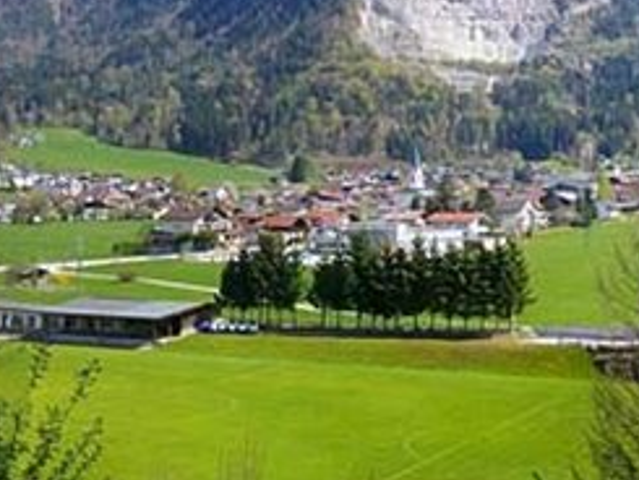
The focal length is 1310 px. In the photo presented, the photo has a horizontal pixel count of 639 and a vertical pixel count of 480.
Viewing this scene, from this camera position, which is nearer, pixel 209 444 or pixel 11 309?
pixel 209 444

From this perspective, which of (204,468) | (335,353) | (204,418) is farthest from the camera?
(335,353)

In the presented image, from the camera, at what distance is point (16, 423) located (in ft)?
26.3

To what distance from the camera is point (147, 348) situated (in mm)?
67940

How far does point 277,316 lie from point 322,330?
6.43 meters

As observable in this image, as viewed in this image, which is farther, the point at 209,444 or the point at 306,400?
the point at 306,400

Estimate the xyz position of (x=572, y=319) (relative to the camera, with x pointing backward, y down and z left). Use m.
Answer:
(-73.51, 4.51, -14.34)

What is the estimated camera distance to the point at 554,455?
130 ft

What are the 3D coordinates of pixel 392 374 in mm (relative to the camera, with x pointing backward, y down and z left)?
(-56707, 5819, -3184)

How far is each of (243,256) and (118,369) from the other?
62.8ft

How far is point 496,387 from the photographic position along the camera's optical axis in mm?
53515

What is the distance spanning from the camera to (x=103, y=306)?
75.8m

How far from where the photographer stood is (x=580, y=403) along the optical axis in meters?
49.2

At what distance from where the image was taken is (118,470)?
37.0 m

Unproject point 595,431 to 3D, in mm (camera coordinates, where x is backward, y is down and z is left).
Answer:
(-13165, 1941, -2802)

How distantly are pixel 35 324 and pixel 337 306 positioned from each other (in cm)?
1765

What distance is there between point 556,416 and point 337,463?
10.4 meters

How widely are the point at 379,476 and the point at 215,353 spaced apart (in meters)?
28.3

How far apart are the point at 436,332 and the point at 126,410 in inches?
927

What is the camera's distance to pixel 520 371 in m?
58.3

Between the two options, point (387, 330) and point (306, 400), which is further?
point (387, 330)

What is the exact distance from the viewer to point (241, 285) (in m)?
76.0

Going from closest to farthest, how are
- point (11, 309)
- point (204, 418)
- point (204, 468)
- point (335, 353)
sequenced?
point (204, 468) < point (204, 418) < point (335, 353) < point (11, 309)
